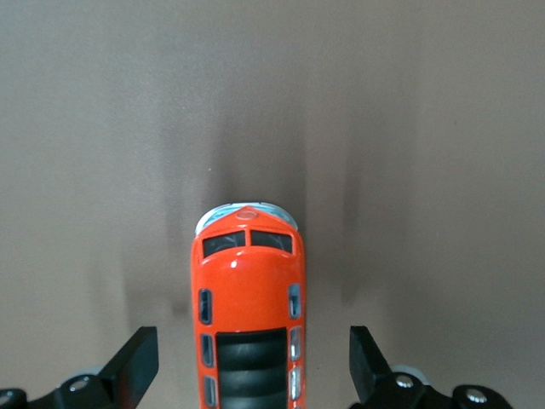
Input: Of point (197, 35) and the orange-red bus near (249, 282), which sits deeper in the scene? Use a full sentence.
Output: In this photo, of point (197, 35) and the orange-red bus near (249, 282), the more distant one is point (197, 35).
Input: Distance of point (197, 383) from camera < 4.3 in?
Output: No.
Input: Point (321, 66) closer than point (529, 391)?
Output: Yes.
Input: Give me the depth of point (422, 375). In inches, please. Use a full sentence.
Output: From the viewpoint of this photo, point (422, 375) is 8 in away.
